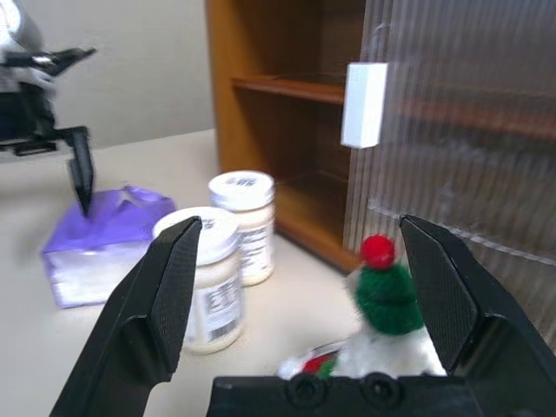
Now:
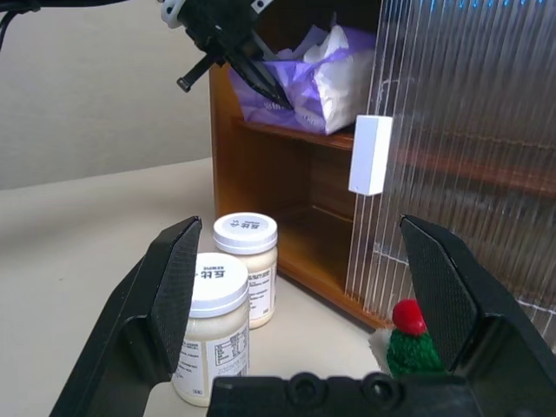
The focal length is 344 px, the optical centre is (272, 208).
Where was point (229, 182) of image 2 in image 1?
[231, 144]
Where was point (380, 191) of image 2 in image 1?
[375, 144]
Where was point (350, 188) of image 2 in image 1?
[343, 143]
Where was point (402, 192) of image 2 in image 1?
[398, 144]
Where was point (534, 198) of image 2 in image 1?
[529, 144]
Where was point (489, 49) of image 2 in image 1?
out of view
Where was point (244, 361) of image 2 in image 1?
[236, 312]
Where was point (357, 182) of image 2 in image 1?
[350, 135]
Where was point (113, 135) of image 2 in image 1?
[124, 105]
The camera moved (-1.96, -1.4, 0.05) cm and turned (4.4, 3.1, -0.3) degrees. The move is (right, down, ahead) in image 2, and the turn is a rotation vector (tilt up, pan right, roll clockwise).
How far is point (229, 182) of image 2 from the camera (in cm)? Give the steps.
Same point in image 1: (231, 144)
Lens distortion: small
With the camera's turn undone = (231, 144) rotated by (-4.4, -3.1, 0.3) degrees = (213, 170)
Disparity in x = 213 - 229 = -16 px
Pixels from centre = 213 - 272 = -59 px
Depth = (focal length × move right - pixels from centre × move ahead) / disparity = (344 × (-1.96) - (-59) × 0.05) / (-16) = (-674.24 - (-2.95)) / (-16) = -671.29 / (-16) = 42.0 cm
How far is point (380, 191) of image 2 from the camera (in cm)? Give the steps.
Same point in image 1: (375, 144)
Lens distortion: small
With the camera's turn undone = (375, 144) rotated by (-4.4, -3.1, 0.3) degrees = (354, 172)
Disparity in x = 354 - 380 = -26 px
Pixels from centre = 354 - 272 = 82 px
Depth = (focal length × move right - pixels from centre × move ahead) / disparity = (344 × (-1.96) - 82 × 0.05) / (-26) = (-674.24 - 4.1) / (-26) = -678.34 / (-26) = 26.1 cm
